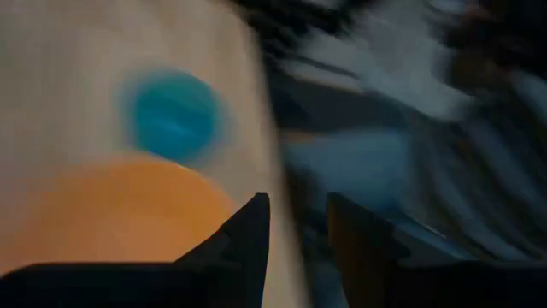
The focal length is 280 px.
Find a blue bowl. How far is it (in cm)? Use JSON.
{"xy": [175, 106], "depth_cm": 36.9}
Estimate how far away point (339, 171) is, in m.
0.576
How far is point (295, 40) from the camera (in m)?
0.624
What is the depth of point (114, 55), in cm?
36.3
